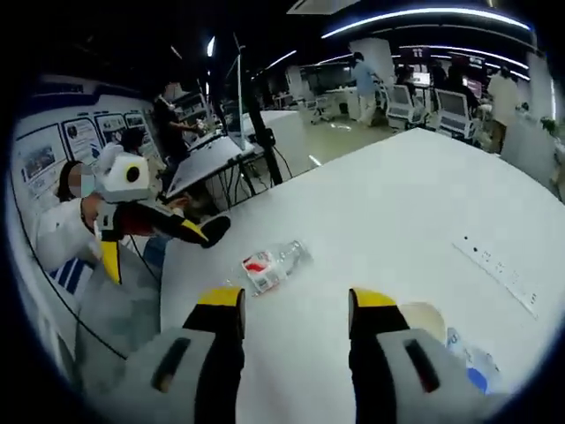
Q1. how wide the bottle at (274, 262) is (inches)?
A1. 2.2 in.

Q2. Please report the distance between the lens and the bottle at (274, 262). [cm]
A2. 27.3 cm.

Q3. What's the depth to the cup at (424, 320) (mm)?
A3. 172 mm.

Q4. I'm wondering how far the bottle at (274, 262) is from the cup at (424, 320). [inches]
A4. 9.6 in.

